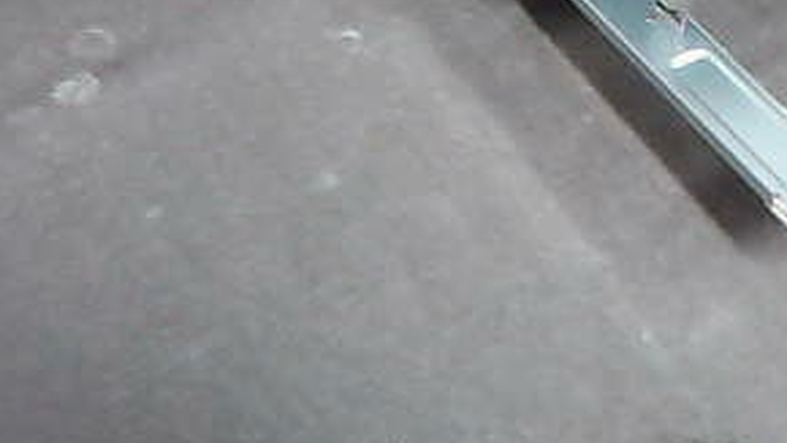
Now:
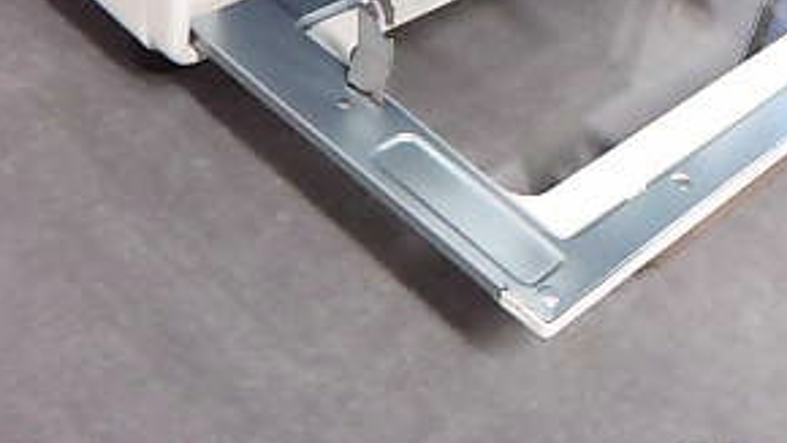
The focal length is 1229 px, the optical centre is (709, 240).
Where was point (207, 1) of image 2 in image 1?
out of view
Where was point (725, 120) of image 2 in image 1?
out of view
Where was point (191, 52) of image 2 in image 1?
out of view
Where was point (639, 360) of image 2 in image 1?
out of view
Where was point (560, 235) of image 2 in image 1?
out of view
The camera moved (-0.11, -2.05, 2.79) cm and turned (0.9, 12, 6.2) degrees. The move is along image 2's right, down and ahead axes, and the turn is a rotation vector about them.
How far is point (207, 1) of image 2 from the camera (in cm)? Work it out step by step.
Match in image 1: out of view, so can't triangulate
Depth by eye ≈ 40.4 cm
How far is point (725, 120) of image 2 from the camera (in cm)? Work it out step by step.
Match in image 1: out of view, so can't triangulate
Depth by eye ≈ 45.7 cm
